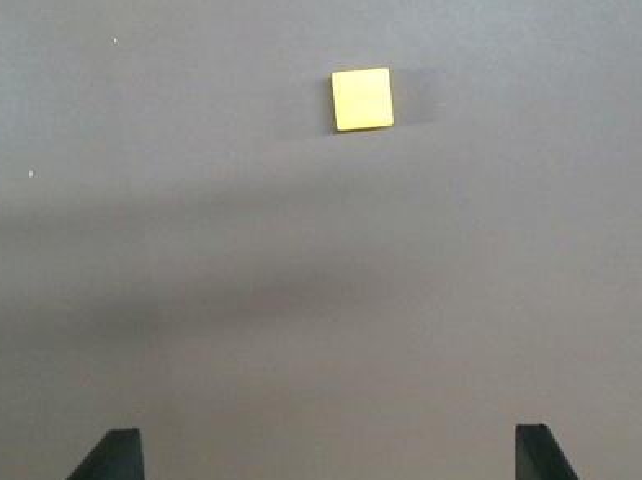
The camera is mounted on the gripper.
Input: Determine if the end effector, advanced 20 centimeters along its pointing direction, would still be short of the block @ (363, 100). Yes or no?
Output: yes
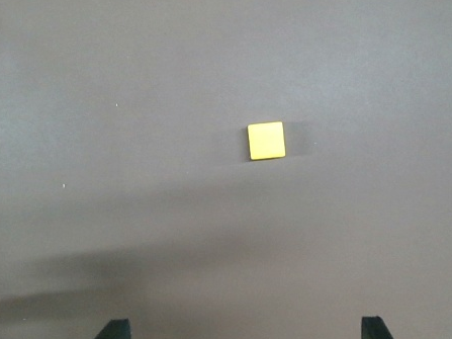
Input: Determine if the end effector, advanced 24 centimeters along its pointing direction, would still be short of the block @ (267, 140). Yes or no?
Output: yes
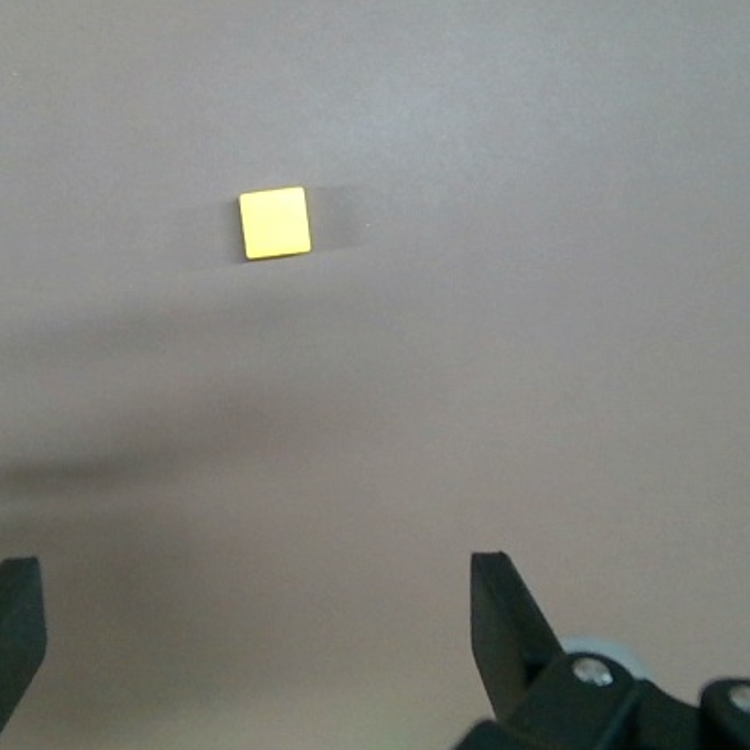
Input: Determine if the end effector, advanced 17 centimeters along its pointing direction, would still be short of the block. Yes or no?
Output: yes
